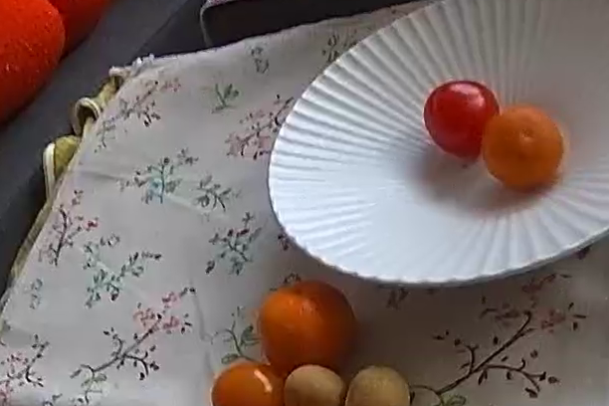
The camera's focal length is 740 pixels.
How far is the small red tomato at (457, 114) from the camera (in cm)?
37.5
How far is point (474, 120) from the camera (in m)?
0.349
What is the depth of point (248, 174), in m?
0.446
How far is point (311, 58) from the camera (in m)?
0.493
